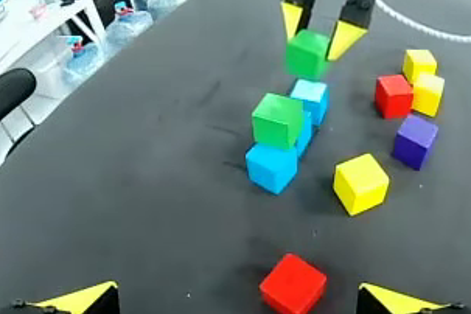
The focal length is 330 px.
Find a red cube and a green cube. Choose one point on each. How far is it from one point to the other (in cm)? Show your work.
Red cube: pixel (291, 289), depth ≈ 18.4 cm
Green cube: pixel (277, 118), depth ≈ 23.5 cm
Difference in the image plane ≈ 10.8 cm
Depth difference = 23.5 - 18.4 = 5.1 cm
Distance = √(difference in the image plane² + depth difference²) = √(10.8² + 5.1²) = 11.9 cm
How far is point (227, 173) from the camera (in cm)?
28.7
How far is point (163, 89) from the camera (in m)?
0.388
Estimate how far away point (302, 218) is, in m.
0.246
